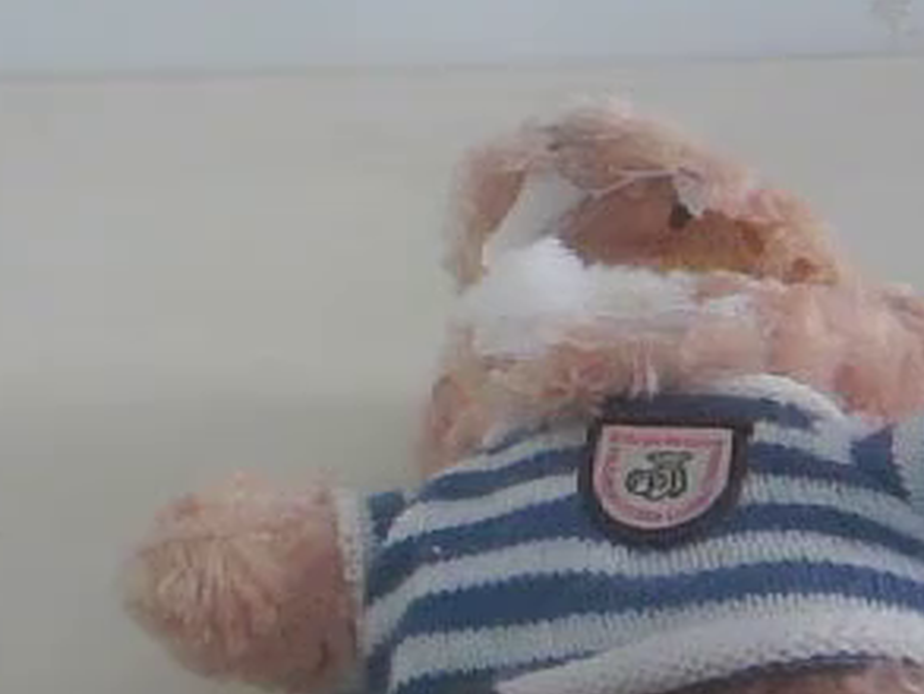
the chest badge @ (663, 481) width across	1 in
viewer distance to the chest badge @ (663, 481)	11 in
